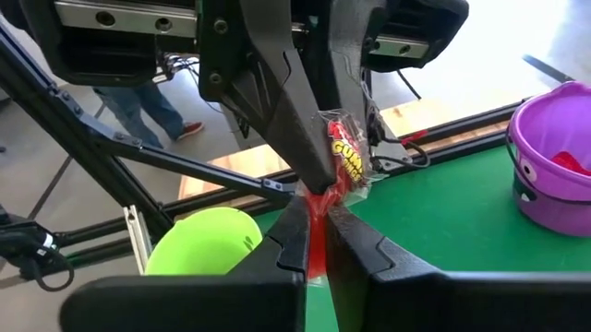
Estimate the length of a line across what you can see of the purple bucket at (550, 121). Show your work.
True span ≈ 16.9 cm
Opposite edges: (549, 93), (549, 228)
Span in pixels = 228 - 93 = 135 px
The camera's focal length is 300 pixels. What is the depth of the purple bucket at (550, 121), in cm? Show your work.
Distance from the camera = focal length × true span / span in pixels = 300 × 16.9 / 135 = 37.6 cm
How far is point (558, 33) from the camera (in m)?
2.150
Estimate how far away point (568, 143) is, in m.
0.408
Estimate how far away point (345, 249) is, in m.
0.072
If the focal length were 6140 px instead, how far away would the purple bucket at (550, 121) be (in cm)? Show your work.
Distance from the camera = focal length × true span / span in pixels = 6140 × 16.9 / 135 = 768.6 cm
